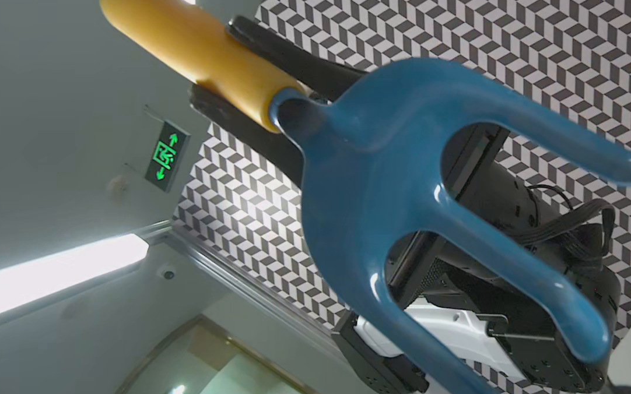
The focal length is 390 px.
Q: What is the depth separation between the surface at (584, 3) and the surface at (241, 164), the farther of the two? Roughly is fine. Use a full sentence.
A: The distance from the camera to the surface at (241, 164) minus the distance to the surface at (584, 3) comes out to 36 cm.
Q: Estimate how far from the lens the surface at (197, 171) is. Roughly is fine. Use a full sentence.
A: The estimated depth of the surface at (197, 171) from the camera is 98 cm.
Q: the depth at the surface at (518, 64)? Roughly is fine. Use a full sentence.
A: In this image, the depth of the surface at (518, 64) is roughly 63 cm.
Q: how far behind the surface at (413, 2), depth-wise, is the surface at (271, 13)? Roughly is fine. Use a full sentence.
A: The depth of the surface at (271, 13) exceeds that of the surface at (413, 2) by 12 cm.
